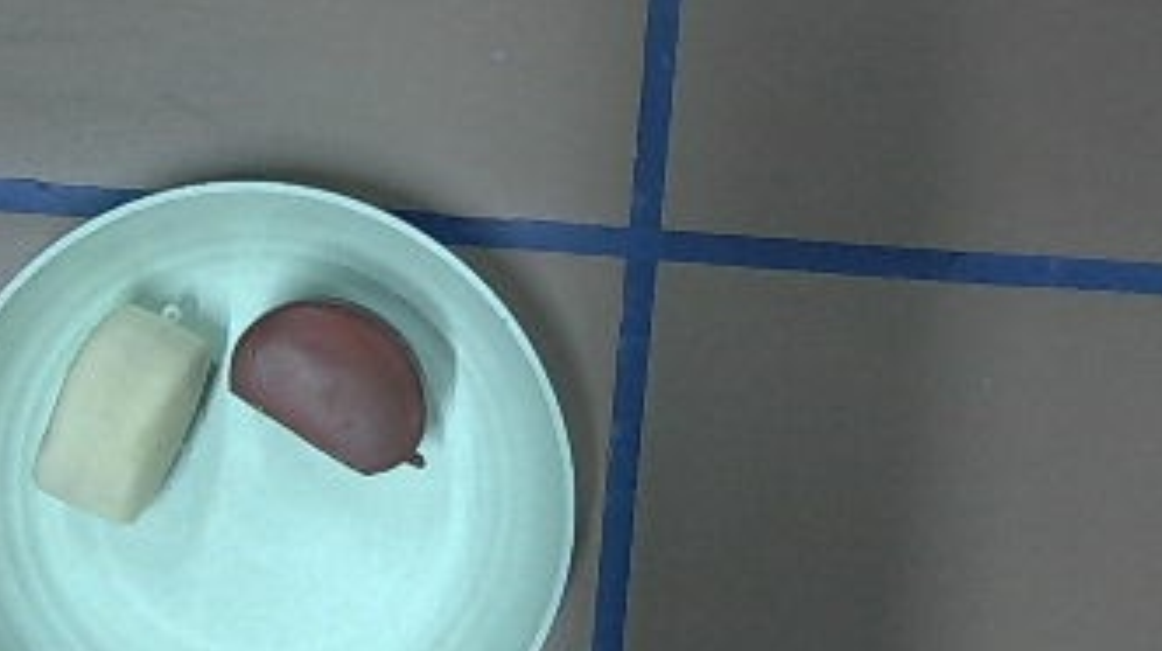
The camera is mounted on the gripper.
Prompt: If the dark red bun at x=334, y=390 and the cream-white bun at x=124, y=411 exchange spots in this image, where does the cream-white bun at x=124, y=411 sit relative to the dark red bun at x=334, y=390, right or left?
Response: Right

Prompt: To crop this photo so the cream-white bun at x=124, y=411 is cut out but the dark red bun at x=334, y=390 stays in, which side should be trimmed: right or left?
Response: Left

